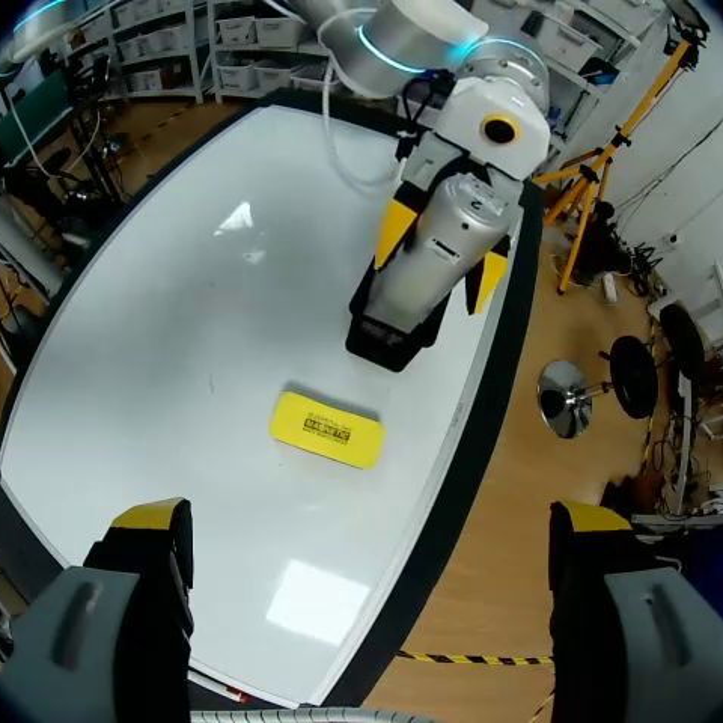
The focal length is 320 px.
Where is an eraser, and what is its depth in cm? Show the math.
Position in the image: (326, 430)
Edges: (274, 412), (381, 449)
Size in the image = sqrt((381 - 274)**2 + (449 - 412)**2) = 113 px
Physical size ~ 11.1 cm
Distance from the camera = focal length * physical size / size in the image = 320 * 11.1 / 113 = 31.4 cm
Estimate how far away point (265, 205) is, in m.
0.401
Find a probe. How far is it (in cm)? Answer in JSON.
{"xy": [454, 226], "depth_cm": 16.2}
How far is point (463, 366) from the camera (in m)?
0.376
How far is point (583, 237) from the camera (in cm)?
142.2
